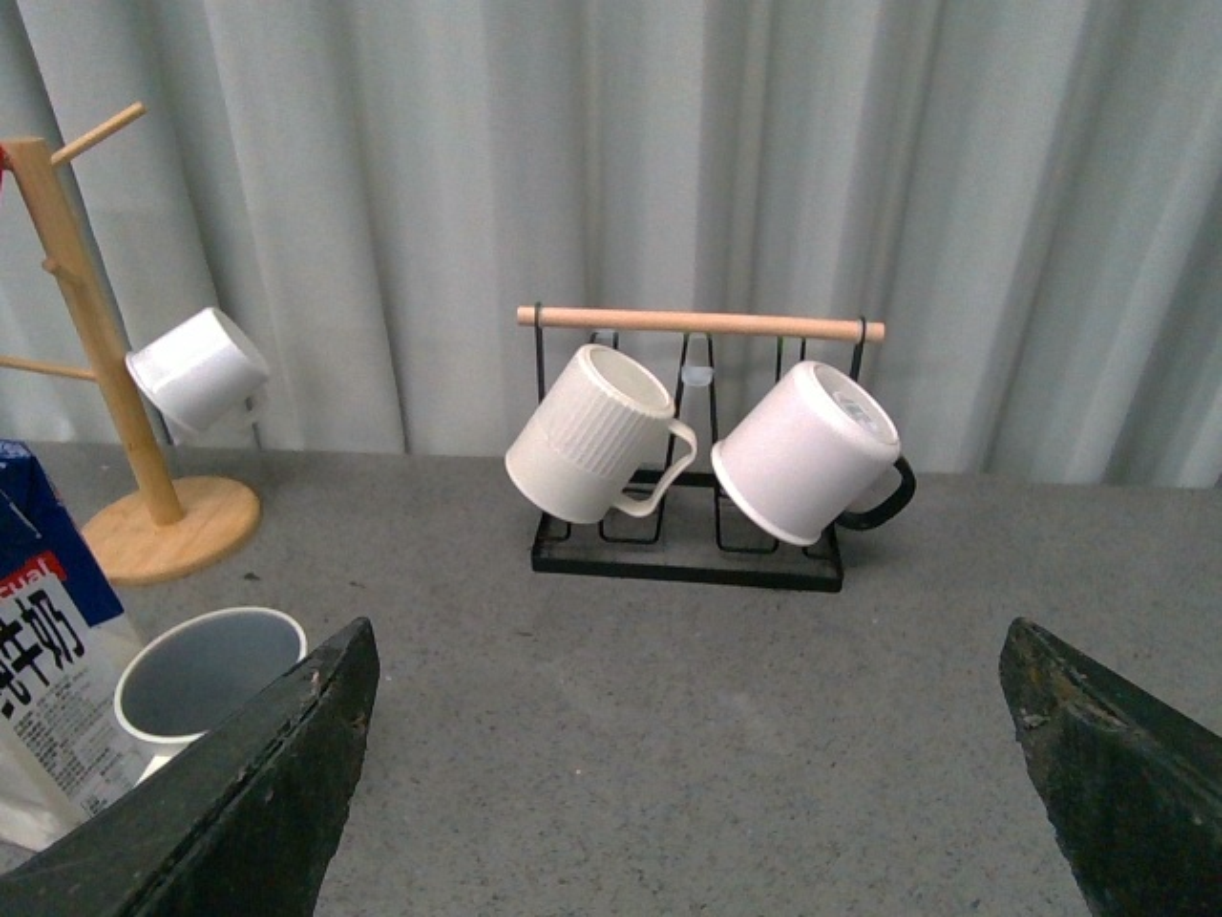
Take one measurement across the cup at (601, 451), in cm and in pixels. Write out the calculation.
Real size ≈ 11.5 cm
Edge pixels: (555, 517), (655, 377)
Size in pixels = √((655 − 555)² + (517 − 377)²) = 172 px
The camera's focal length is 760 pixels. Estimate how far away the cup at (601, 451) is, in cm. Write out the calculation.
Depth = focal length × real size / size in pixels = 760 × 11.5 / 172 = 50.8 cm
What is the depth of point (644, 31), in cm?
53.0
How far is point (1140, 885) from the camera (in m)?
0.076
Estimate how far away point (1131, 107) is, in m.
0.555
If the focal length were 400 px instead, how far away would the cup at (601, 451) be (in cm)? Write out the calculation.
Depth = focal length × real size / size in pixels = 400 × 11.5 / 172 = 26.7 cm
